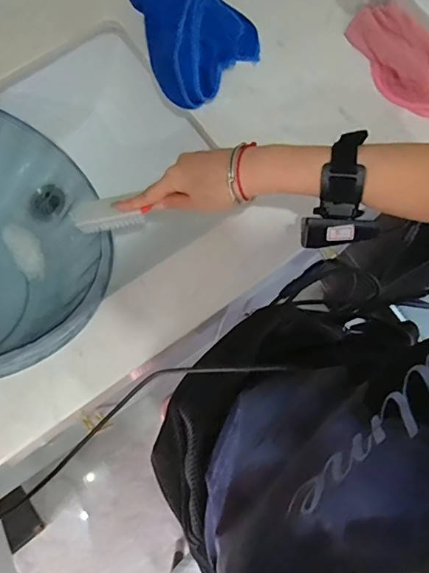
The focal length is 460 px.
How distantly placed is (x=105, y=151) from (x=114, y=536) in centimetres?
106.7

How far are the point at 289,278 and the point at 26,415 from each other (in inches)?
15.27

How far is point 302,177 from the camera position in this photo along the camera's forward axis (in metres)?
0.418

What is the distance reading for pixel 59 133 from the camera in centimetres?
64.9

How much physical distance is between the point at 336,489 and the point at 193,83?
0.470 m

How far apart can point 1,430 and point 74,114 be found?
1.406 ft

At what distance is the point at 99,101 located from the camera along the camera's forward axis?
0.654 meters

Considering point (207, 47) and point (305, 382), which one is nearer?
point (305, 382)

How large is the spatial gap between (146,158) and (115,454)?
92.8 centimetres

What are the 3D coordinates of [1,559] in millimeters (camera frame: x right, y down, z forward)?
(-433, 554, 920)

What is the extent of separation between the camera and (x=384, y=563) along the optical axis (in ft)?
0.602

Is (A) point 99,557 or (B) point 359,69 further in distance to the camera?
(A) point 99,557

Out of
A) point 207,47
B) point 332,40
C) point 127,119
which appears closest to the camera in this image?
point 207,47

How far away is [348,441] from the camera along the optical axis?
244mm

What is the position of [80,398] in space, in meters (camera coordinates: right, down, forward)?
(-0.143, 0.120, 0.488)

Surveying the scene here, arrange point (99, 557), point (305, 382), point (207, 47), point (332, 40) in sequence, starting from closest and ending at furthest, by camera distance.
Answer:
1. point (305, 382)
2. point (207, 47)
3. point (332, 40)
4. point (99, 557)

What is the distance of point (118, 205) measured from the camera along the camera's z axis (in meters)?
0.520

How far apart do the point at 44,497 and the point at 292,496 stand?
4.013 ft

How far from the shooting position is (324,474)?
0.233 m

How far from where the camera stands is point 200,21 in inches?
20.89

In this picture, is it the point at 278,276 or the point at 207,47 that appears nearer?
the point at 207,47

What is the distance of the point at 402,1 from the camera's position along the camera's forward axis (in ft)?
1.821

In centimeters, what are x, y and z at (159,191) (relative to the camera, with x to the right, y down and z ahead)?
(-5.7, -9.9, 48.4)
